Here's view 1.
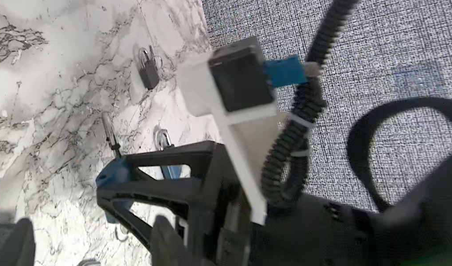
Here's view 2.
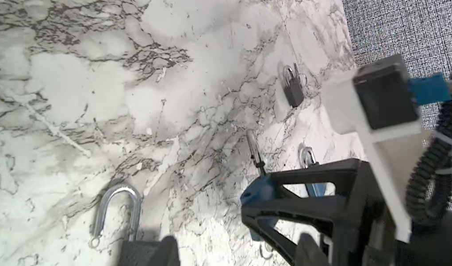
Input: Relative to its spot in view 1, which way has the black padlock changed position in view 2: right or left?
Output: right
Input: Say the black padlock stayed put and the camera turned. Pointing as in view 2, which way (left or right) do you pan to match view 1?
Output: right
